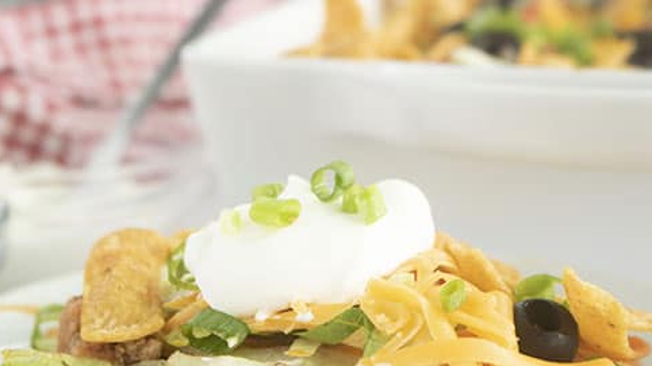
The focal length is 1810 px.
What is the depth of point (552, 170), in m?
0.56
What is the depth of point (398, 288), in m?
0.39
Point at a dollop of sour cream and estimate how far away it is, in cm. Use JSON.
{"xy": [309, 251], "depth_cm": 40.0}
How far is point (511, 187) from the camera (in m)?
0.57
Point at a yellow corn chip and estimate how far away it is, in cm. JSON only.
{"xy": [123, 286], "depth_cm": 42.6}
